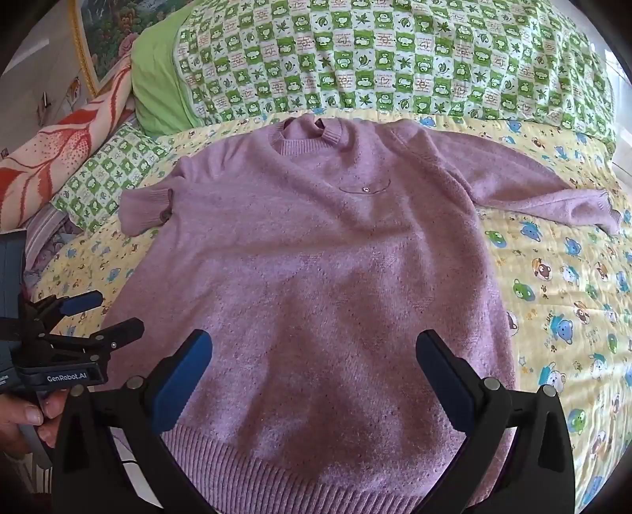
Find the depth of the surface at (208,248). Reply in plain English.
Seen from the camera, the surface at (208,248) lies at a depth of 11.5 inches.
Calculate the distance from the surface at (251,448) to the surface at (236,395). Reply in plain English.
Straight-line distance, the surface at (251,448) to the surface at (236,395): 1.9 inches.
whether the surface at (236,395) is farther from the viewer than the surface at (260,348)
No.
